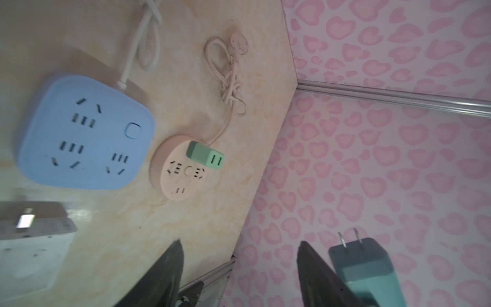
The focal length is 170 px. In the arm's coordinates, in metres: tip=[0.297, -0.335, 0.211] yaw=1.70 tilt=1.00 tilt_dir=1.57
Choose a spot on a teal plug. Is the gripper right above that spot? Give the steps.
Teal plug: pixel (363, 263)
Going straight down, the gripper lands at: (93, 155)
Gap right in the image ≈ 0.068 m
Gap up in the image ≈ -0.047 m
Image right, in the arm's axes = (cos(yaw), sin(yaw)) = (cos(1.70), sin(1.70)) = (-0.129, 0.992)
Image up, in the arm's axes = (-sin(yaw), cos(yaw)) = (-0.992, -0.129)
Move = gap right * image right + gap up * image up = 0.068 * (-0.129, 0.992) + (-0.047) * (-0.992, -0.129) = (0.038, 0.074) m
Goal = tip + move = (0.297, -0.335) + (0.038, 0.074) = (0.335, -0.261) m
Distance to move = sqrt(0.038^2 + 0.074^2) = 0.083 m
Lined up (within 0.02 m)? 0.083 >= 0.02, so no
